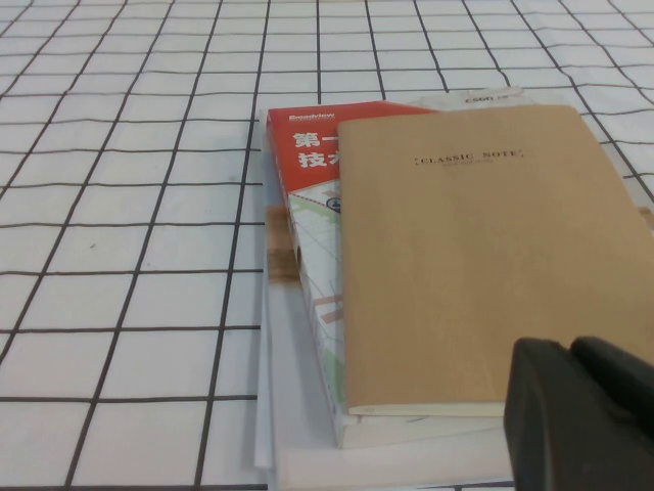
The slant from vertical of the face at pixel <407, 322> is 88 deg.
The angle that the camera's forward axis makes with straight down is 50 deg.
